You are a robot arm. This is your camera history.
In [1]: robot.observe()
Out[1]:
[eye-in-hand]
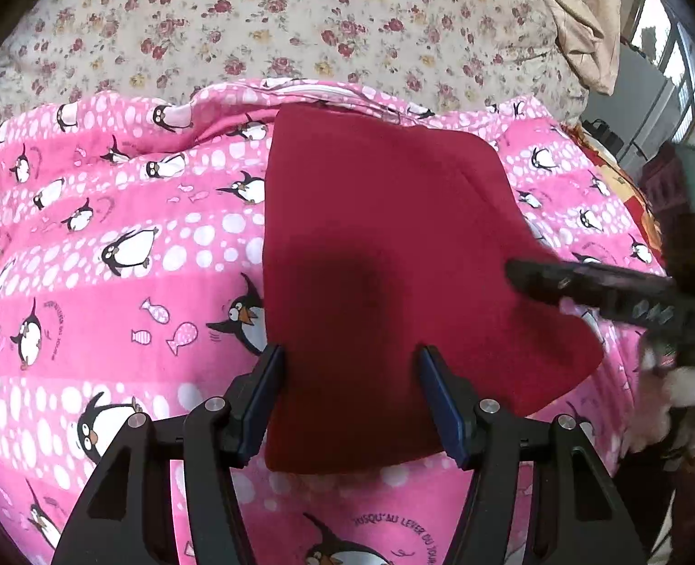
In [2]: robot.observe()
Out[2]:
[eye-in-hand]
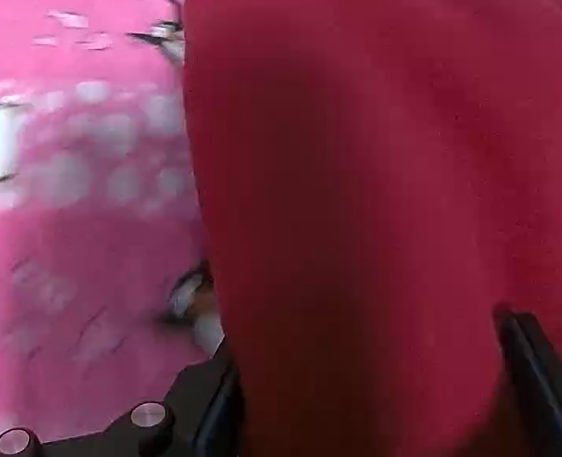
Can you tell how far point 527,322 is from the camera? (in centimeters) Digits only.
9.8
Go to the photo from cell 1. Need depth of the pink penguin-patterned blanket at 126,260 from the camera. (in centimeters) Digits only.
15.6
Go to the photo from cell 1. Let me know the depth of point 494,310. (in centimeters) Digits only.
14.2
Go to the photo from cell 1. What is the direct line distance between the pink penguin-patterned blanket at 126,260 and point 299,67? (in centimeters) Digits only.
31.2
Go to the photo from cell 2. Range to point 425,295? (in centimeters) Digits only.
9.8
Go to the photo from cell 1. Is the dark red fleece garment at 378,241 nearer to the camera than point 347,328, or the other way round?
point 347,328
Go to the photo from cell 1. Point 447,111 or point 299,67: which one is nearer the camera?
point 299,67
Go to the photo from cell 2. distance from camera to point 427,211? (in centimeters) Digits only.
10.4
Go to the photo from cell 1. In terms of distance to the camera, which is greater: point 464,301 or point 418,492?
point 464,301
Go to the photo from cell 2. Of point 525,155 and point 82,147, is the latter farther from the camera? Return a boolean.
true
